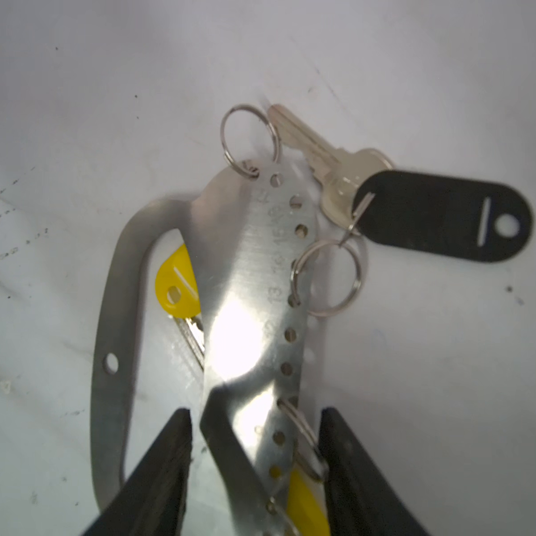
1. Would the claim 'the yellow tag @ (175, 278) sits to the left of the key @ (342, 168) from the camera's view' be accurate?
Yes
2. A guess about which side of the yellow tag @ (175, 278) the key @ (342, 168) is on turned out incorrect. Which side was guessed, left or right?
Left
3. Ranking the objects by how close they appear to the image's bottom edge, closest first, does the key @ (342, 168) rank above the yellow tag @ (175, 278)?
No
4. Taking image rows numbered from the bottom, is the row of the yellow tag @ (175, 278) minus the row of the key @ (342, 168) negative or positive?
Negative
